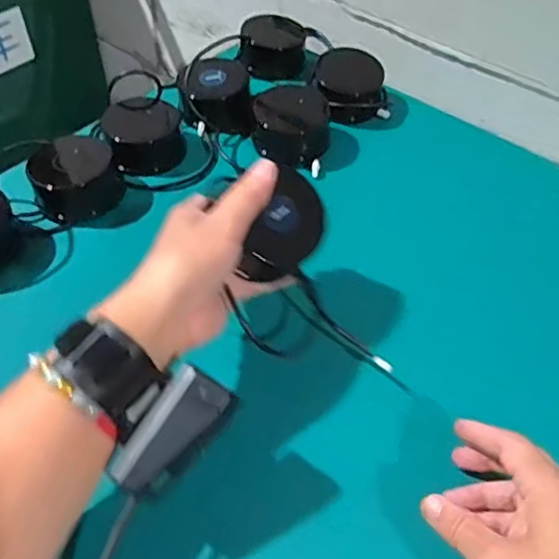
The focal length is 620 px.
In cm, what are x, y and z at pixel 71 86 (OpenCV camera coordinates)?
(-40.5, -37.6, 122.4)

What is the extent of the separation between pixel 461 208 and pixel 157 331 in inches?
13.98

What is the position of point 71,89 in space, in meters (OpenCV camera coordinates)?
(-0.406, -0.371, 1.228)

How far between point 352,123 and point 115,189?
0.244m

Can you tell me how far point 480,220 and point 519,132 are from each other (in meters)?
0.107

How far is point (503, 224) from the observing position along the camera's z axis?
56.8 cm

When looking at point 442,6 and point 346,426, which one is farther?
point 442,6

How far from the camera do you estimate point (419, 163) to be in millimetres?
601

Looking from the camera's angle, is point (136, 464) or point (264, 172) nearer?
point (136, 464)

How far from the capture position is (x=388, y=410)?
1.331 ft

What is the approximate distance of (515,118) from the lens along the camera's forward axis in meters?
0.596

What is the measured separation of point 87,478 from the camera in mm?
310

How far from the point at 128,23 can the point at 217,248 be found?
2.252 feet

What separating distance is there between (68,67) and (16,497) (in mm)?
1091

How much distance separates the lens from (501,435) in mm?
339

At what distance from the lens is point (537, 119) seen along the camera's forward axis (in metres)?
0.584

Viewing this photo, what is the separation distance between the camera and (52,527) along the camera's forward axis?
0.974ft

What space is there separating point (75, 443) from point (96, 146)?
0.287 m

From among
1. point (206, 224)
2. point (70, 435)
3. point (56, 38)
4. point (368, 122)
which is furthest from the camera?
point (56, 38)

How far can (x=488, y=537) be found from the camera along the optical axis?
0.298 m

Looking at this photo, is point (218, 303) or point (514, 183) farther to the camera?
point (514, 183)

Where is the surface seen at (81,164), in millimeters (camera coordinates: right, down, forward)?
(-162, -93, 511)

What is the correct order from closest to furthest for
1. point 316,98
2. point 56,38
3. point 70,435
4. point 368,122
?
point 70,435 < point 316,98 < point 368,122 < point 56,38
